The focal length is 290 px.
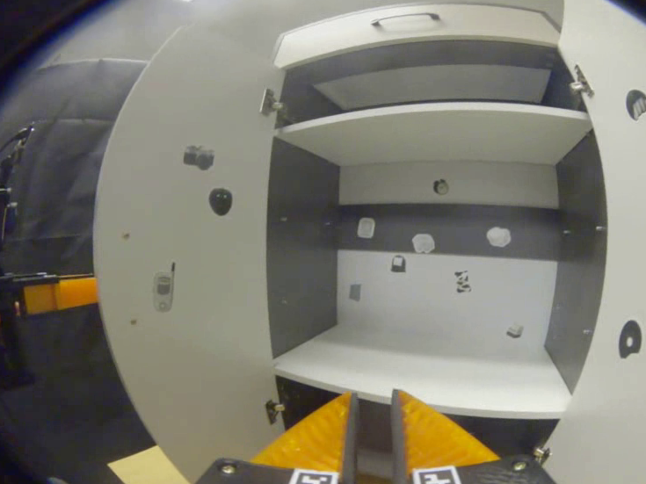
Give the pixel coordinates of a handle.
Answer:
[405,18]

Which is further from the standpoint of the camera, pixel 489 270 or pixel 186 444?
pixel 489 270

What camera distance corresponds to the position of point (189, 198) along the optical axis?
0.289 metres

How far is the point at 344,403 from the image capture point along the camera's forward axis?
115 millimetres

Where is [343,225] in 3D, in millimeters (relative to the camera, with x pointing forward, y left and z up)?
(680, -48, 46)

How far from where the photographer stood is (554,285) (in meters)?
0.419

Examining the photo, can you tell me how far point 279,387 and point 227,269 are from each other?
254 millimetres

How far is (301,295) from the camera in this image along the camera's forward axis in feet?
1.760

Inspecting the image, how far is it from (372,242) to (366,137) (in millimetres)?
282

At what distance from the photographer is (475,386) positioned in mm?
314

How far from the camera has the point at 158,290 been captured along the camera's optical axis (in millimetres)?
250

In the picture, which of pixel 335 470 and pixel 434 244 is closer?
pixel 335 470

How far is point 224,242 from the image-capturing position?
0.341 meters

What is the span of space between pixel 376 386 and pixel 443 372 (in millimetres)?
123

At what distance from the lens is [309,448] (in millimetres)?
77

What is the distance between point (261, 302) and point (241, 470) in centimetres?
35.2

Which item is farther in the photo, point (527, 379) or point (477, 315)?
point (477, 315)

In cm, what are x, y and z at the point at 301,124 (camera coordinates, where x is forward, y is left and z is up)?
(42.2, 4.1, 21.7)

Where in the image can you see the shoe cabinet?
(424,369)
